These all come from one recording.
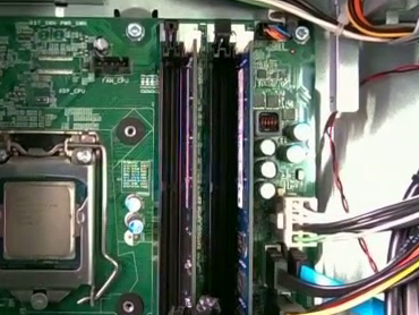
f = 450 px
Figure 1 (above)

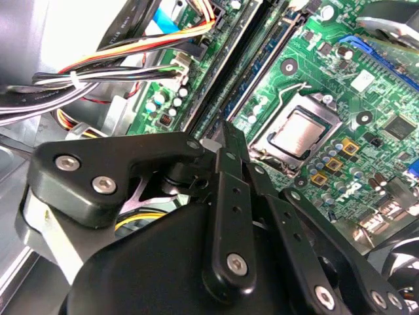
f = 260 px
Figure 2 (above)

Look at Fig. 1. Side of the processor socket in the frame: left.
